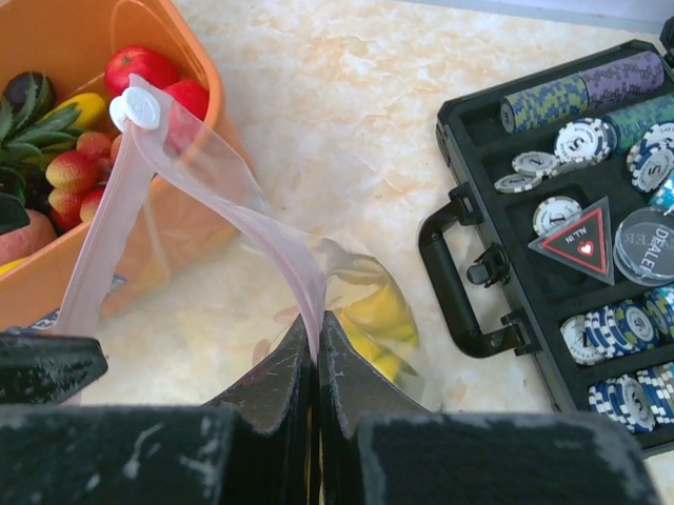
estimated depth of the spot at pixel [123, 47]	48.7 centimetres
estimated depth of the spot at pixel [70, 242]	31.7 centimetres
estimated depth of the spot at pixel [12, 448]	3.1 centimetres
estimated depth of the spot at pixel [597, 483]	3.0 centimetres
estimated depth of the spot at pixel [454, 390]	39.9 centimetres
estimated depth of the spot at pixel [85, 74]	49.5 centimetres
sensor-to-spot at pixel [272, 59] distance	56.2 centimetres
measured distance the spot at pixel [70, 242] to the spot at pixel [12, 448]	33.2 centimetres
